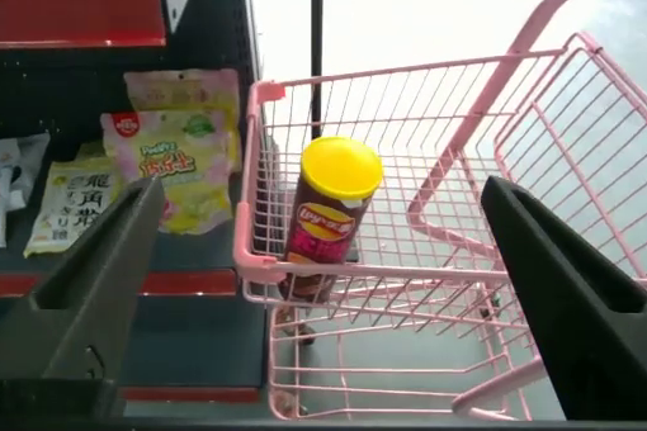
Question: Please check if the yellow lid's width goes beyond 3.1 cm.
A: Yes
B: No
Answer: A

Question: Tell me how far into the scene the yellow lid sits, measured from the camera.
A: 33.3 cm
B: 18.0 cm
Answer: A

